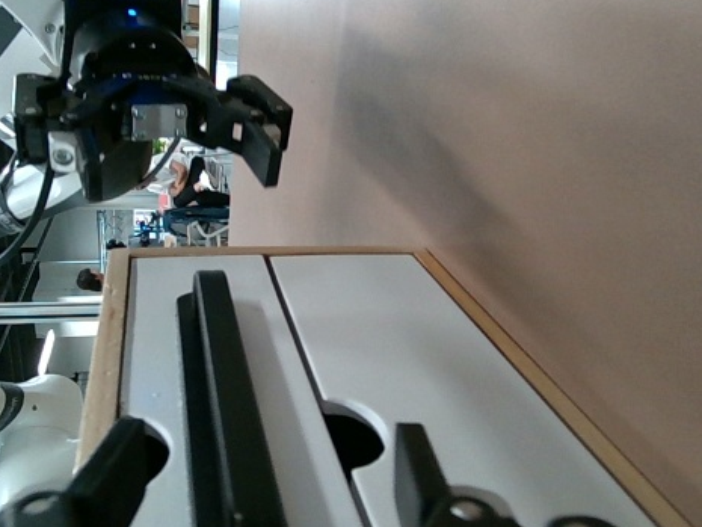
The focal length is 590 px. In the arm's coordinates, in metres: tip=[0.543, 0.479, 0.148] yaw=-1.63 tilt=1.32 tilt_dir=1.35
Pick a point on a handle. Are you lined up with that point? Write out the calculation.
Handle: pixel (225, 443)
Going straight down, the gripper lands at: (685, 403)
Error right in the picture ≈ -0.011 m
Error up in the picture ≈ -0.002 m
Picture right, in the arm's axes = (cos(yaw), sin(yaw)) = (cos(-1.63), sin(-1.63)) = (-0.059, -0.998)
Picture up, in the arm's axes = (-sin(yaw), cos(yaw)) = (0.998, -0.059)
Move = error right * picture right + error up * picture up = -0.011 * (-0.059, -0.998) + (-0.002) * (0.998, -0.059) = (-0.001, 0.011) m
Target = tip + move = (0.543, 0.479) + (-0.001, 0.011) = (0.542, 0.490) m
Length of the move = sqrt((-0.001)^2 + 0.011^2) = 0.011 m
Lined up (within 0.02 m)? 0.011 < 0.02, so yes
